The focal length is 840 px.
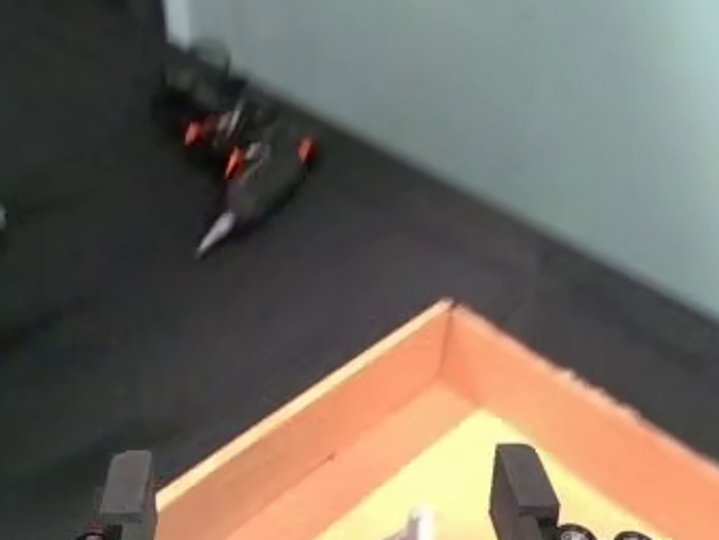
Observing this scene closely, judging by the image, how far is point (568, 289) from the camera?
433mm

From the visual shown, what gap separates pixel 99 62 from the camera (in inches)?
22.93

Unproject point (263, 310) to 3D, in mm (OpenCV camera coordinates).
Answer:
(-46, 19, 403)

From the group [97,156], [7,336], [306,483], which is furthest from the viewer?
[97,156]

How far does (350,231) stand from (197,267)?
3.42 inches

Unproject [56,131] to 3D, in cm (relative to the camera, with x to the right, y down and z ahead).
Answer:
(-19.1, -8.7, 50.7)

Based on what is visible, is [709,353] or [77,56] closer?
[709,353]

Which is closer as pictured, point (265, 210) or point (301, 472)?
point (301, 472)

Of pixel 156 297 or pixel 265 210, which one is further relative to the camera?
pixel 265 210

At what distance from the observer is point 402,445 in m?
0.35

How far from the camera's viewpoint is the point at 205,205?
0.46 m

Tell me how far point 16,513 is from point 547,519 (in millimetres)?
222

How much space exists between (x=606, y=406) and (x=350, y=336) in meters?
0.12

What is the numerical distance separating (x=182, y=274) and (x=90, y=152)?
0.423 ft

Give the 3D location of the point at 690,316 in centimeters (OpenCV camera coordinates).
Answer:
(15.6, 2.1, 42.4)

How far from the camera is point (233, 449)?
290mm

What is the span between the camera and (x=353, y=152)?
517mm

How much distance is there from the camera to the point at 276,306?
406 mm

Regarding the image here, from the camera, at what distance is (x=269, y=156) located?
0.46 meters

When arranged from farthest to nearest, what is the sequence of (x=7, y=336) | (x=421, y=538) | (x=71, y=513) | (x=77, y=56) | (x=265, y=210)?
(x=77, y=56), (x=265, y=210), (x=7, y=336), (x=71, y=513), (x=421, y=538)

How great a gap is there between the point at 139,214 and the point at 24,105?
0.15m

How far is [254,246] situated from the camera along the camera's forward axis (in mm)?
439

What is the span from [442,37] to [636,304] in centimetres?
44.4
